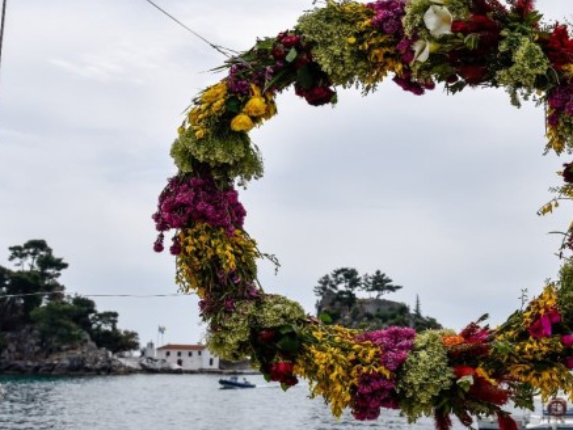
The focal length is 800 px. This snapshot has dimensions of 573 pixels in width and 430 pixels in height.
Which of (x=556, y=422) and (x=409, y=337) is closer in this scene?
(x=409, y=337)

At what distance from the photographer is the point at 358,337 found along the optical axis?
4314 millimetres

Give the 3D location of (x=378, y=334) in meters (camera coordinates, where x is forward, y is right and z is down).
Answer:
(4.33, 0.50, 0.65)

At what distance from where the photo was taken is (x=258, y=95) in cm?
460

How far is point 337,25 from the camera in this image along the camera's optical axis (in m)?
4.66

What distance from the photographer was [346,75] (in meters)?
4.65

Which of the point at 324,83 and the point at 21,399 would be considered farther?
the point at 21,399

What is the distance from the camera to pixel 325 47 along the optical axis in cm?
462

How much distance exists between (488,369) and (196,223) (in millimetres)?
1746

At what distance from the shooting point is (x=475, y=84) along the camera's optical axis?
4572mm

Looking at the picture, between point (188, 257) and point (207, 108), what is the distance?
2.89 feet

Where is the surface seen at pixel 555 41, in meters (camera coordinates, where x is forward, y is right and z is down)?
(4.44, 1.49, -0.96)

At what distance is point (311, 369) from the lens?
4.14m

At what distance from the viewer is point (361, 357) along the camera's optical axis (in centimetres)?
415

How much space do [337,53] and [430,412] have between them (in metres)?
2.05

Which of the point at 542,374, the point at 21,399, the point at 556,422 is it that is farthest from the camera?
the point at 21,399

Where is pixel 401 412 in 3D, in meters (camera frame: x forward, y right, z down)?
(4.19, 0.61, 1.04)

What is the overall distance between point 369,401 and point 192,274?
3.89ft

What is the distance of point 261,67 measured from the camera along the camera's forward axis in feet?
15.5

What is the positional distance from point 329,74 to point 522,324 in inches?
69.2

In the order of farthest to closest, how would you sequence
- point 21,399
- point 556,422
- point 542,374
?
1. point 21,399
2. point 556,422
3. point 542,374

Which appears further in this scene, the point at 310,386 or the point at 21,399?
the point at 21,399

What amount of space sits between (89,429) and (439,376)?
133 ft
